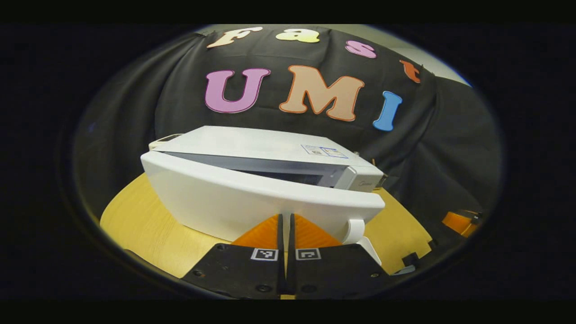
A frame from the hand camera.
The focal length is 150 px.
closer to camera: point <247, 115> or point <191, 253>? Point <191, 253>
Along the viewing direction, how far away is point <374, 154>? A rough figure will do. About 637 mm
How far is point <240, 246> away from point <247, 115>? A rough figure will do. About 608 mm
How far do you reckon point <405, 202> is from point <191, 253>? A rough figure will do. About 1101 mm
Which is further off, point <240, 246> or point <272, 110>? Point <272, 110>
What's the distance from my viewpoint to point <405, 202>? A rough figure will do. About 684 mm
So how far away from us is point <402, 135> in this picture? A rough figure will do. About 549 mm
